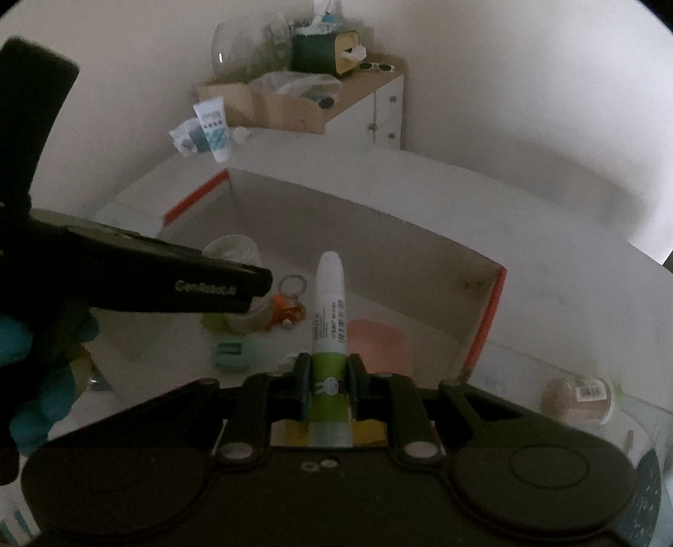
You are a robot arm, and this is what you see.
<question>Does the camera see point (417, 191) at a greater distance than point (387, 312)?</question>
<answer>yes</answer>
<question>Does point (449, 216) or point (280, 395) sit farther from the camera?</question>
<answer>point (449, 216)</answer>
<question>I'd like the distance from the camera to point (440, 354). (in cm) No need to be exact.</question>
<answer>27</answer>
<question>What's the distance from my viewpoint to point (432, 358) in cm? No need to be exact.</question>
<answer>27</answer>
